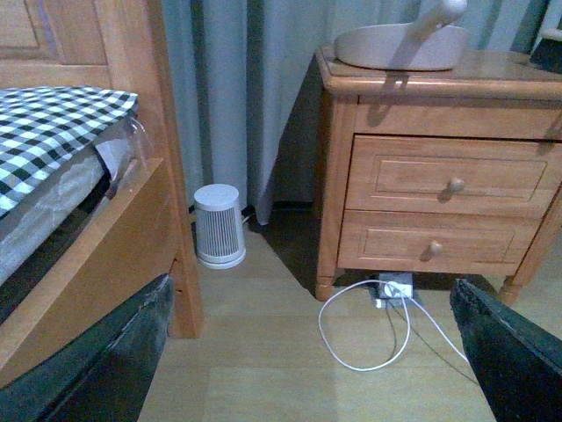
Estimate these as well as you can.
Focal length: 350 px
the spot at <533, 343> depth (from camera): 2.9 inches
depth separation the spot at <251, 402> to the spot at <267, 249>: 15.2 inches
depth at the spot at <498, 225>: 26.8 inches
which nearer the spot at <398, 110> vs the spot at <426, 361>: the spot at <398, 110>
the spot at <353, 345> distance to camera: 29.3 inches
